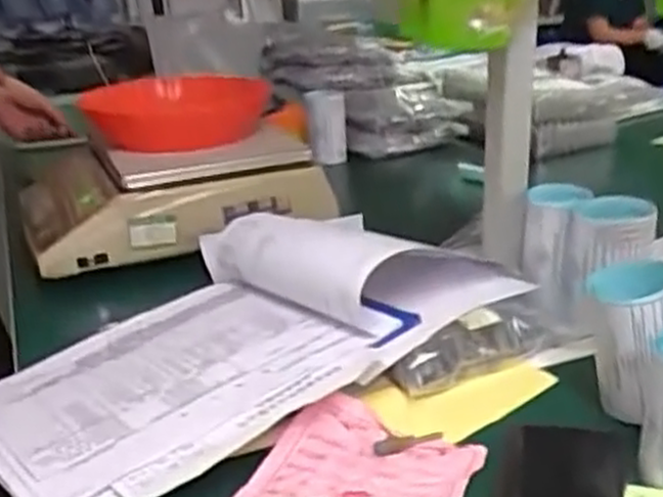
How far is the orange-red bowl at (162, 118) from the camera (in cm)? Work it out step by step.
Edge pixels: (79, 108), (270, 96)
Actual size ≈ 22.7 cm
Size in pixels = √((270 - 79)² + (108 - 96)²) = 191 px
Focal length ≈ 790 px
Depth = focal length × actual size / size in pixels = 790 × 22.7 / 191 = 93.9 cm
